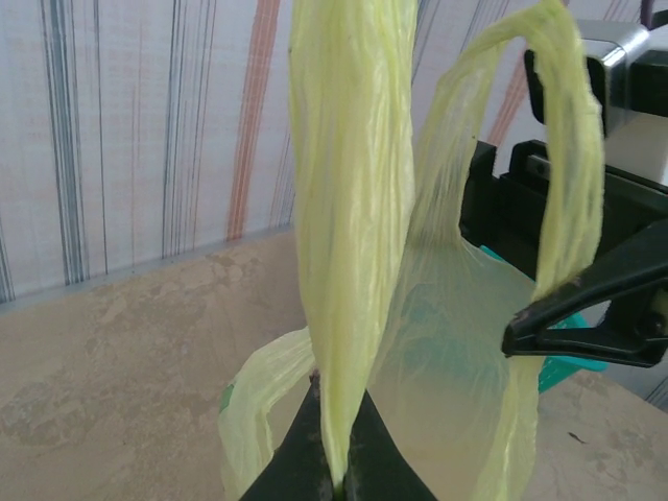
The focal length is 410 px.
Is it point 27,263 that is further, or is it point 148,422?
point 27,263

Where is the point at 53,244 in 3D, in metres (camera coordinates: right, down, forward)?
(-0.345, -0.004, 0.503)

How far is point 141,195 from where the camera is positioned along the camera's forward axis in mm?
563

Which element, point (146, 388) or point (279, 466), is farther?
point (146, 388)

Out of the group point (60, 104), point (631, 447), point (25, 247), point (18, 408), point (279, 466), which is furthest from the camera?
point (631, 447)

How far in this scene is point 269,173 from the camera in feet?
2.414

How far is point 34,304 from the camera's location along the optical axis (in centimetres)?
47.4

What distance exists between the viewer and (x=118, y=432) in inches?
14.54

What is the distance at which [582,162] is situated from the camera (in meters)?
0.148

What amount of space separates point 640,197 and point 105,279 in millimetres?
597

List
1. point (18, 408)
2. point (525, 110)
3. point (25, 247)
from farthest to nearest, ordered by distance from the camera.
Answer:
point (525, 110)
point (25, 247)
point (18, 408)

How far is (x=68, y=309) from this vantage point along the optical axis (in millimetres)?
480

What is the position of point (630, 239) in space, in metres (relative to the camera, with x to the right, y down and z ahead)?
(0.121, -0.003, 0.162)

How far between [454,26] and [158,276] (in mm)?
648

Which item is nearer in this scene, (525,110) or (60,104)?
(60,104)

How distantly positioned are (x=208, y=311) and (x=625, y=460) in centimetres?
55.3

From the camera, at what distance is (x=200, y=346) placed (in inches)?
19.01

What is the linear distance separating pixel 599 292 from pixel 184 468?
35.7 centimetres

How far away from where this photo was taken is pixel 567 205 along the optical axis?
0.501 feet

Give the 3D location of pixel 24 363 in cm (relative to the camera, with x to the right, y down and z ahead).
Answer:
(-30.8, 11.7, 40.5)

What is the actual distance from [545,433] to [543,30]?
50.5cm

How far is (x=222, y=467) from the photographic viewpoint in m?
0.363

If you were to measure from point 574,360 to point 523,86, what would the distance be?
0.452 metres
